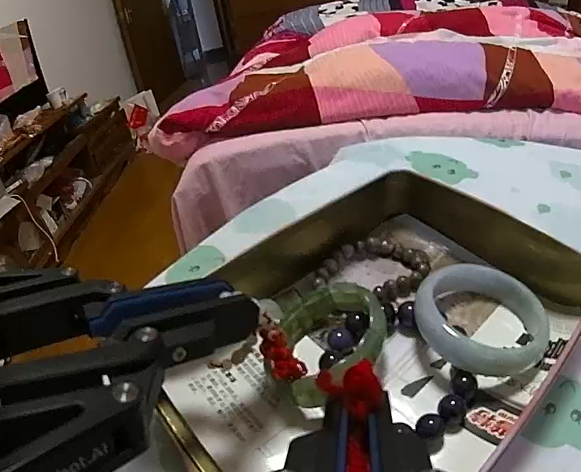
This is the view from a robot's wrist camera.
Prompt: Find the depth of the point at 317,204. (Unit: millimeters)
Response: 301

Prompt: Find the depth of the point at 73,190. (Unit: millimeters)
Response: 1725

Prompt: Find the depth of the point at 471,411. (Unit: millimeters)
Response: 152

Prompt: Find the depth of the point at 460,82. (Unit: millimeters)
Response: 768

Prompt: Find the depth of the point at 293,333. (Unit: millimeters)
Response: 200

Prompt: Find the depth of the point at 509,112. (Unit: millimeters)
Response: 765

